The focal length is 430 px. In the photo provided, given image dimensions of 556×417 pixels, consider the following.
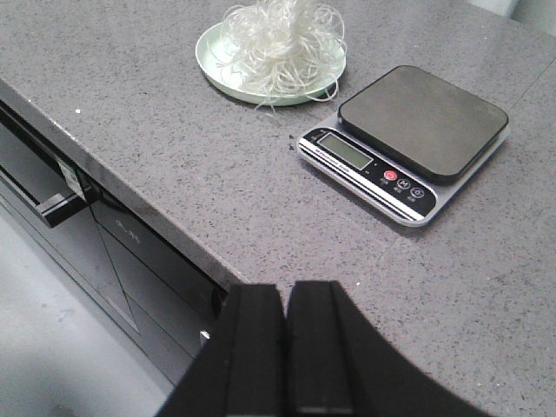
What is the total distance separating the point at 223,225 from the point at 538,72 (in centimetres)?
49.1

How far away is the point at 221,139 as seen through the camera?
0.447 m

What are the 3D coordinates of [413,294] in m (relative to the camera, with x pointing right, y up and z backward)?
(0.111, -0.077, -0.345)

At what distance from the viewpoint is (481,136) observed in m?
0.423

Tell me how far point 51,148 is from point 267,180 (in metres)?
0.309

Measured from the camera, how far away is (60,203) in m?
0.663

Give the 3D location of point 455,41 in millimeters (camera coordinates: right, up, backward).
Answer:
(260, 227, -623)

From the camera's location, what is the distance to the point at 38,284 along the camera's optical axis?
4.115ft

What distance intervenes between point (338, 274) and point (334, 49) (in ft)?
1.057

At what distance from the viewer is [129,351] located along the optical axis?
1145mm

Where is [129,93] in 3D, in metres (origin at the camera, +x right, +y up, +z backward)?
(-0.164, 0.119, -0.486)

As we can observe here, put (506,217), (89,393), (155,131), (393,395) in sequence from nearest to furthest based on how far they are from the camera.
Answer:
1. (393,395)
2. (506,217)
3. (155,131)
4. (89,393)

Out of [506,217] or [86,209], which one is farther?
[86,209]

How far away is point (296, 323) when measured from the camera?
0.096m

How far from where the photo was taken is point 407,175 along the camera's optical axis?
0.400 m

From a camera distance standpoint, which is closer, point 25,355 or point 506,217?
point 506,217

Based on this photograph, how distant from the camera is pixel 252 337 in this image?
0.090 m

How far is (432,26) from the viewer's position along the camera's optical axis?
645 mm

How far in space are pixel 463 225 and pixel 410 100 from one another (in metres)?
0.145

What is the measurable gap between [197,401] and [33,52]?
1.880 ft

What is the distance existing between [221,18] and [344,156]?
329 mm

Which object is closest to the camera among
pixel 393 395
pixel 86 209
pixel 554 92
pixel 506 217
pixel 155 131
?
pixel 393 395

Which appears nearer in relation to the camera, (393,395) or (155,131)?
(393,395)
